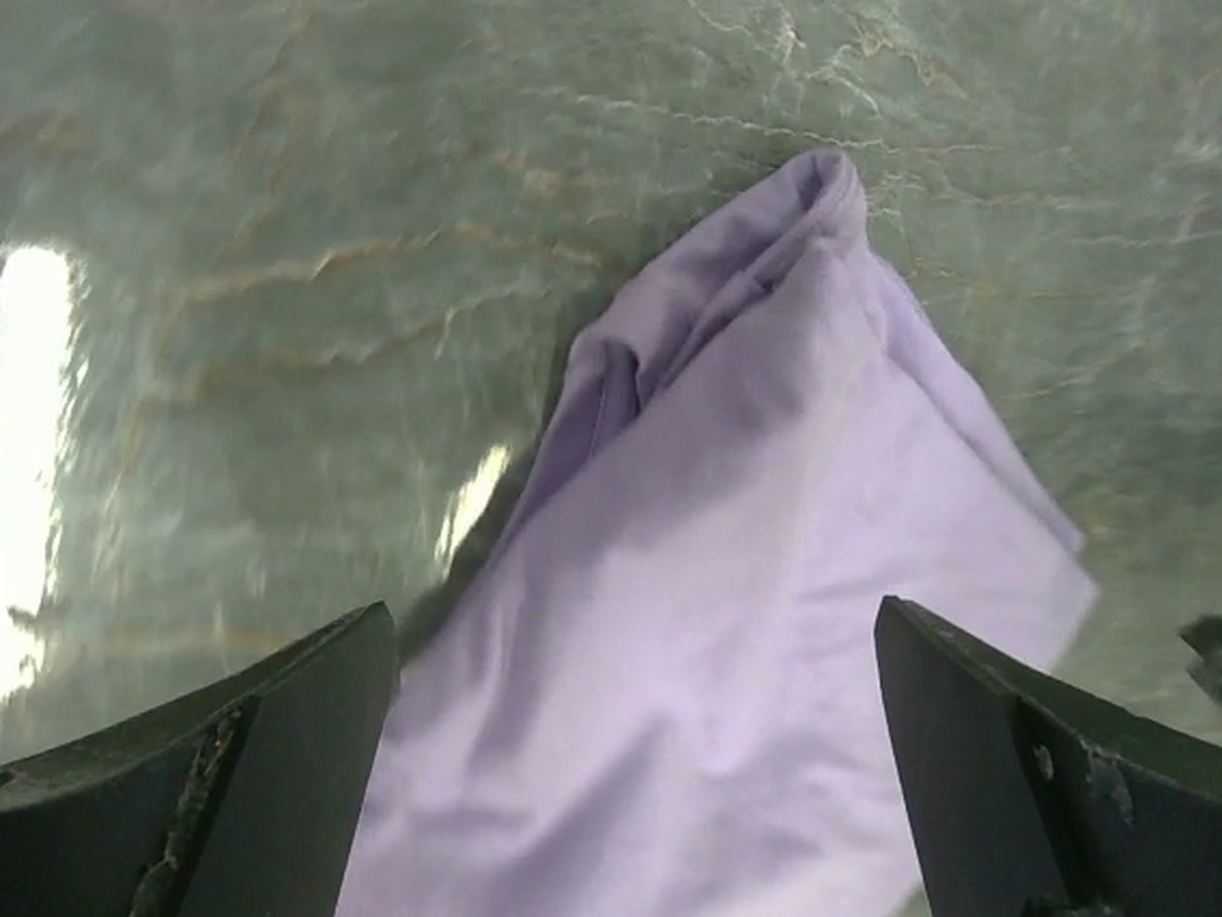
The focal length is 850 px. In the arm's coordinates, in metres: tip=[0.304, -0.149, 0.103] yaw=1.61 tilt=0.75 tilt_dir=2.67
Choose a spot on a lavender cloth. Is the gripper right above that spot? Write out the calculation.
Lavender cloth: at (633, 823)
Where the gripper would land: (490, 511)
Offset right in the picture ≈ 0.030 m
Offset up in the picture ≈ -0.091 m
Picture right, in the arm's axes = (cos(yaw), sin(yaw)) = (cos(1.61), sin(1.61)) = (-0.039, 0.999)
Picture up, in the arm's axes = (-sin(yaw), cos(yaw)) = (-0.999, -0.039)
Move = offset right · picture right + offset up · picture up = 0.030 · (-0.039, 0.999) + (-0.091) · (-0.999, -0.039) = (0.090, 0.034) m
New position = tip + move = (0.304, -0.149) + (0.090, 0.034) = (0.394, -0.115) m
Distance to move = √(0.090² + 0.034²) = 0.096 m
Lined up (within 0.02 m)? 0.096 ≥ 0.02, so no
